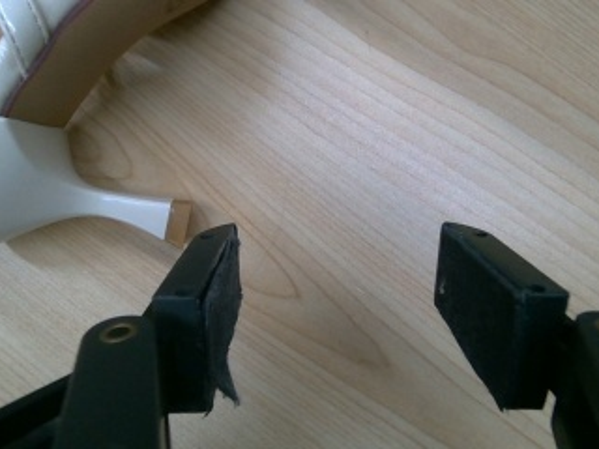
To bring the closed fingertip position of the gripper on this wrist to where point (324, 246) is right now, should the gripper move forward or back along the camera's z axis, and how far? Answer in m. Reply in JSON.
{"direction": "forward", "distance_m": 0.038}

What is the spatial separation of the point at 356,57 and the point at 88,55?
98 mm

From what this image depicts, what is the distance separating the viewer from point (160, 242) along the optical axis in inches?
5.80

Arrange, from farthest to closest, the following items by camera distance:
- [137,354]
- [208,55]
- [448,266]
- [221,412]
[208,55] → [221,412] → [448,266] → [137,354]

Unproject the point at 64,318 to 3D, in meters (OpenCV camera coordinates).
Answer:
(-0.082, 0.033, 0.142)

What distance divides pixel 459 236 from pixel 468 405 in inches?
3.32

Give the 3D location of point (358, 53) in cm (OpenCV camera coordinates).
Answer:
(2.4, -6.9, 16.4)

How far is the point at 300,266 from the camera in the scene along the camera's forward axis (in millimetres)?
149

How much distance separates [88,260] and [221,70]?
0.087m

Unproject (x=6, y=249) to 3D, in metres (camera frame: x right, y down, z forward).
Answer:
(-0.104, 0.009, 0.144)

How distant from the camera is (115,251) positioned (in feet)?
0.480

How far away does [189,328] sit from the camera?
69 mm

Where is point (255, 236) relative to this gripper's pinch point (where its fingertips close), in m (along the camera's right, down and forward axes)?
(-0.026, -0.002, 0.037)

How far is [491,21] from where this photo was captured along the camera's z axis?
170 millimetres

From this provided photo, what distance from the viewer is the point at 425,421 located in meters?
0.142

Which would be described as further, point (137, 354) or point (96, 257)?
point (96, 257)

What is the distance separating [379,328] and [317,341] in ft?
0.075

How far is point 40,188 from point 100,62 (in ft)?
0.137

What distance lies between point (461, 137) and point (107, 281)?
144 millimetres

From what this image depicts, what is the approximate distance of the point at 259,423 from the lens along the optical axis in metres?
0.139

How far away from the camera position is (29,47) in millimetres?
101

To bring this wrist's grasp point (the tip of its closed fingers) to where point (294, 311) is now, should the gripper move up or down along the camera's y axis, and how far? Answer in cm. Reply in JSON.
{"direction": "down", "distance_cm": 2.5}

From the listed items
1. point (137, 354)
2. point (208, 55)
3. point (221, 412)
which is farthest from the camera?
point (208, 55)

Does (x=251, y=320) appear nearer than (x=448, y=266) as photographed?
No

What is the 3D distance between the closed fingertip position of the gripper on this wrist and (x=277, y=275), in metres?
0.042

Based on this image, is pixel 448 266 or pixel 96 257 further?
pixel 96 257

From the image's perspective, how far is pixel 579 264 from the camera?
154 mm
